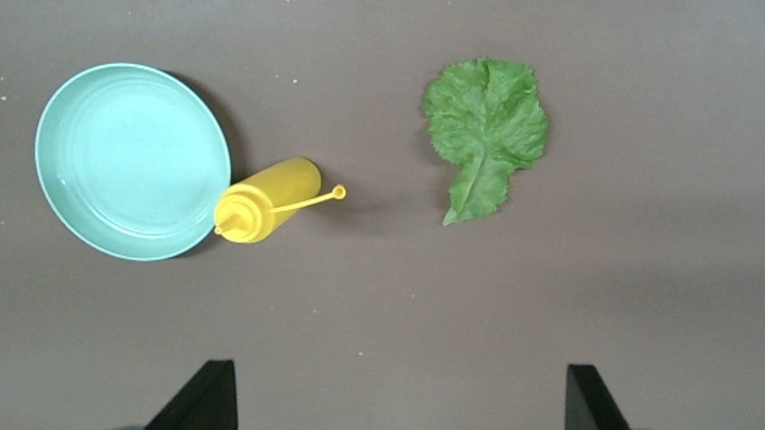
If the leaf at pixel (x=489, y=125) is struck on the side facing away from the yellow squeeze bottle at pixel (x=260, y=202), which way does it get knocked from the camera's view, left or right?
left
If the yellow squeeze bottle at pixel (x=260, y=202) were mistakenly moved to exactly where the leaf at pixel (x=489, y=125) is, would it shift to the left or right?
right
